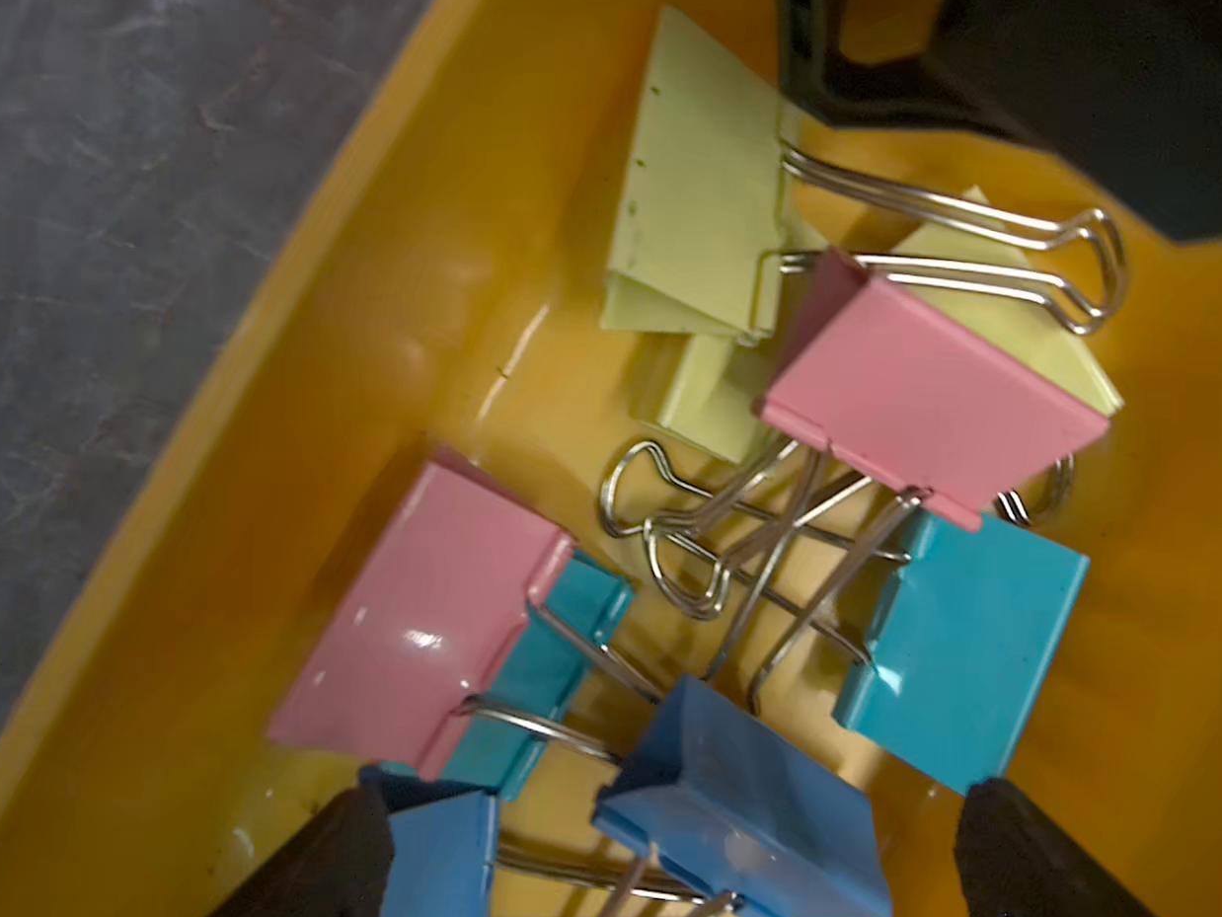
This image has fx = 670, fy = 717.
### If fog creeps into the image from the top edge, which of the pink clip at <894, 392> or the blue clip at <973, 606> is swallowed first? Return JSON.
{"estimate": "the pink clip"}

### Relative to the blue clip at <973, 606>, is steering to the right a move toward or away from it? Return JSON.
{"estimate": "toward"}

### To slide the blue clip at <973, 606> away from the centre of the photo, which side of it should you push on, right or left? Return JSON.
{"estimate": "left"}

